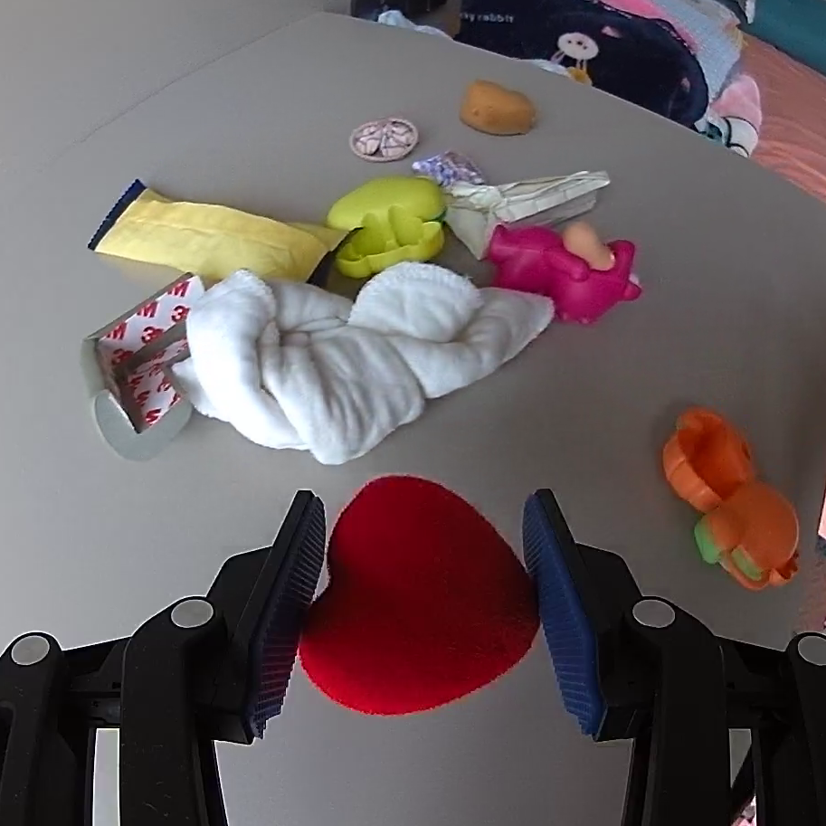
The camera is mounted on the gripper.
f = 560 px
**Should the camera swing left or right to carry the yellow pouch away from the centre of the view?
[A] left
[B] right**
B

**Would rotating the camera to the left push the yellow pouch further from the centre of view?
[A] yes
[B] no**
B

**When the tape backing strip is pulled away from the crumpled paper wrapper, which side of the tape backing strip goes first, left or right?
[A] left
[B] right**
A

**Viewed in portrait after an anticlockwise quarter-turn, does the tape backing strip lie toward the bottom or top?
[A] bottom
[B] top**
A

